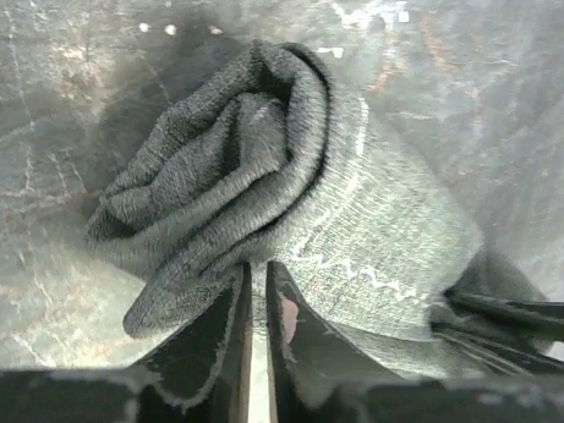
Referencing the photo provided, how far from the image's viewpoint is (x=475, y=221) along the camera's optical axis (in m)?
0.277

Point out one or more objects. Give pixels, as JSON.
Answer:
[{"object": "napkin", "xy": [348, 218]}]

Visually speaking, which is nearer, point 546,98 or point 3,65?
point 3,65

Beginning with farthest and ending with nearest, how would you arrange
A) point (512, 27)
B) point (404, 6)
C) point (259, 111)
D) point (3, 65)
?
1. point (512, 27)
2. point (404, 6)
3. point (259, 111)
4. point (3, 65)

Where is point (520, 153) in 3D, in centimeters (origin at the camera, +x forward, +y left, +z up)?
(27.7, -12.3, 3.0)

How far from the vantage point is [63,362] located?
0.160 m

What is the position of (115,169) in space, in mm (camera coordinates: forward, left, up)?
(145, 46, 12)

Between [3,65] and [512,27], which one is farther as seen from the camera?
[512,27]

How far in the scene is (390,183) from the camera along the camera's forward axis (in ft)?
0.618

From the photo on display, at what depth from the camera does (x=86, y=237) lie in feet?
0.469

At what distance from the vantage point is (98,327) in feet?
0.534

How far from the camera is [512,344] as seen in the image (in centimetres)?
25.9

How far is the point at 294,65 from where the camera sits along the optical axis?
0.455ft

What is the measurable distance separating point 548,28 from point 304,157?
17.7 cm

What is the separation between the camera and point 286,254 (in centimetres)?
15.3

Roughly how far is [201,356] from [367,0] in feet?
0.445

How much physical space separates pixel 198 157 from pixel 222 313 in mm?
52

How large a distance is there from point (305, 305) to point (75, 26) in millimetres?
84
